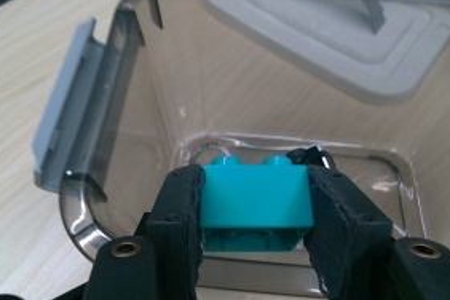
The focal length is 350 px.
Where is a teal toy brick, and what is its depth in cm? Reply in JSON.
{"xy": [256, 219], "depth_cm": 10.0}
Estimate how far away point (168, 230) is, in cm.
7.6
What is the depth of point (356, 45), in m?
0.221
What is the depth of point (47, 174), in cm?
13.8
